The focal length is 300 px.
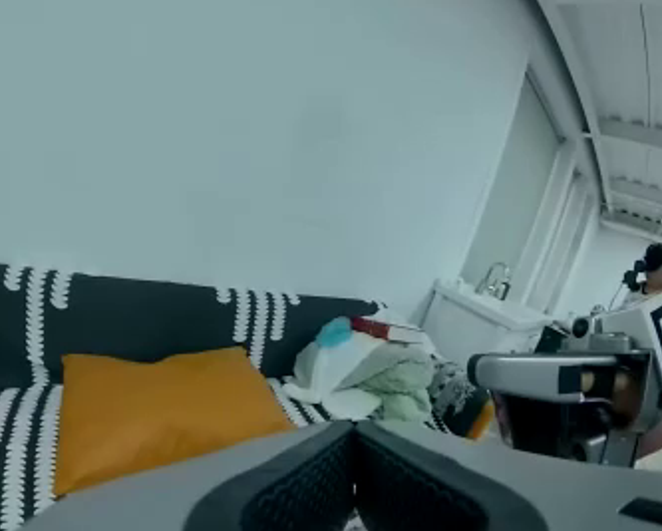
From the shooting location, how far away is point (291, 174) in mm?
961

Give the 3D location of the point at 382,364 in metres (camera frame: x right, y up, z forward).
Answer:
(0.158, -0.307, 0.886)

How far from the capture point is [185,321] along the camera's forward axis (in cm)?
81.3

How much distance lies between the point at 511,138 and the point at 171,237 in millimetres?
2363

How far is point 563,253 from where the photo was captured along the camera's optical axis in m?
3.298

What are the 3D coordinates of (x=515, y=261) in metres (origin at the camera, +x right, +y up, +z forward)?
(1.848, 0.051, 2.705)

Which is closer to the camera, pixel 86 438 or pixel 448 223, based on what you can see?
pixel 86 438

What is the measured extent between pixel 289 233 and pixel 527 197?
251.0 centimetres

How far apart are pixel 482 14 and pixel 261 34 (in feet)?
4.099

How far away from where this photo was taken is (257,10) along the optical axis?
0.727m

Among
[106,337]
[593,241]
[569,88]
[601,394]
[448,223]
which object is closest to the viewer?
[601,394]

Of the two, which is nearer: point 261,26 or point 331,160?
point 261,26

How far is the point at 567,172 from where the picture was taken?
2.601 m

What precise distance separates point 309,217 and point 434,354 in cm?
72.3

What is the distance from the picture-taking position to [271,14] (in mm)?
751

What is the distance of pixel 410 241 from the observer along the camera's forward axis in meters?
1.397

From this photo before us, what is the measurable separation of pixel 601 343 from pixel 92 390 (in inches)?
32.68

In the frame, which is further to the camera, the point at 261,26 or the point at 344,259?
the point at 344,259

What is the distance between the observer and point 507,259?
257.7cm

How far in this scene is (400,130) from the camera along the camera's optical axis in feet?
3.792

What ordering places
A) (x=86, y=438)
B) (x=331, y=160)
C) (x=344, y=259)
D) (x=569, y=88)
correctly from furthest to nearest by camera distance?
1. (x=569, y=88)
2. (x=344, y=259)
3. (x=331, y=160)
4. (x=86, y=438)

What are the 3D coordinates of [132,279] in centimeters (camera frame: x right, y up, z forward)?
(-54.8, -3.5, 74.9)

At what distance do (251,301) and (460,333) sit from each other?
3.671 feet
